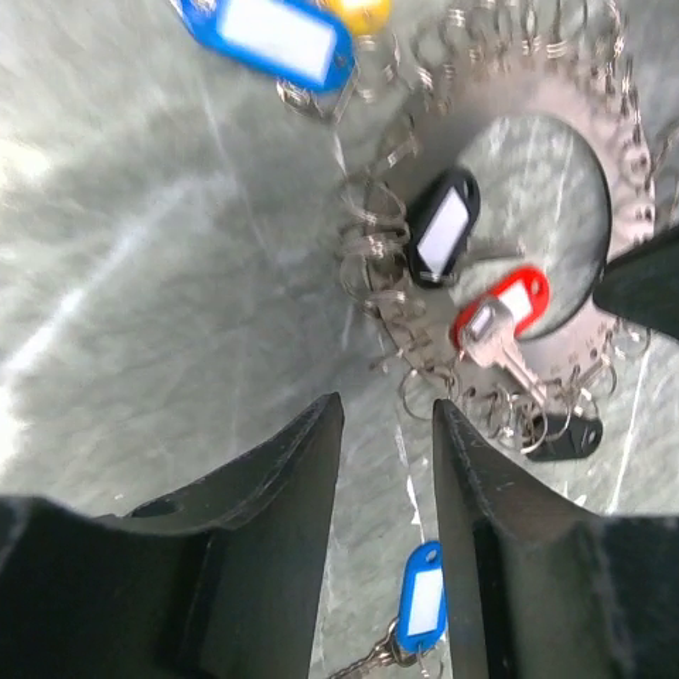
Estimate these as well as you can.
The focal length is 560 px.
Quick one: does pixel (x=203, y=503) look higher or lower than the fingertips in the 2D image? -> Lower.
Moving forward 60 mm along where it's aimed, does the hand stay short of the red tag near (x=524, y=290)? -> Yes.
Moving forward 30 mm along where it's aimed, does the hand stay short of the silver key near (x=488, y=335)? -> Yes.
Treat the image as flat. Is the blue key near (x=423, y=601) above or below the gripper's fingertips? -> Below.
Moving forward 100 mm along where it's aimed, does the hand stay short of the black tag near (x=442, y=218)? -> No.
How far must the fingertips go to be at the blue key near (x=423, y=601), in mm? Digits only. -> 119
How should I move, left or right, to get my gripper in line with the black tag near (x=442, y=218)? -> right
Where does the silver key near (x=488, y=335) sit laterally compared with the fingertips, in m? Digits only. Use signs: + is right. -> 0.04
